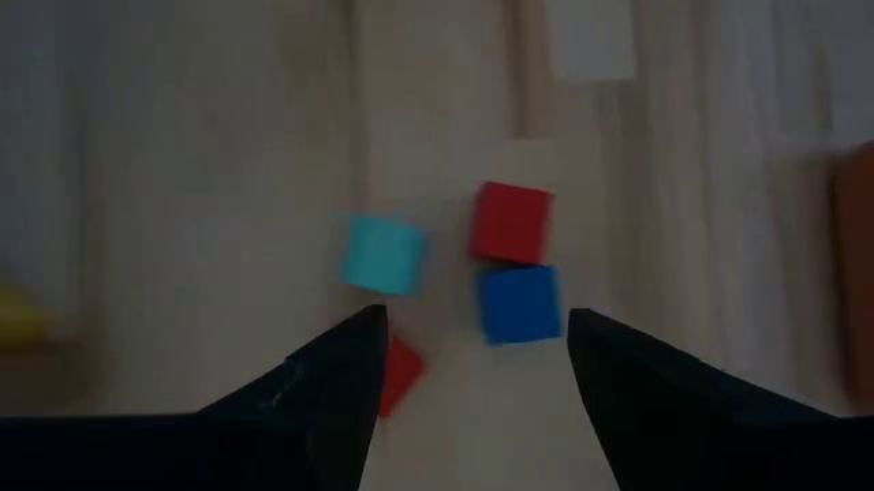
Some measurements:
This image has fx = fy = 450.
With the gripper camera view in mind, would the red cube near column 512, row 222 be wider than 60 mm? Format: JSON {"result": false}
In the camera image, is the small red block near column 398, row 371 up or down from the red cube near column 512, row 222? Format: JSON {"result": "down"}
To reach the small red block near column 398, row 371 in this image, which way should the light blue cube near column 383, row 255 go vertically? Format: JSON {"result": "down"}
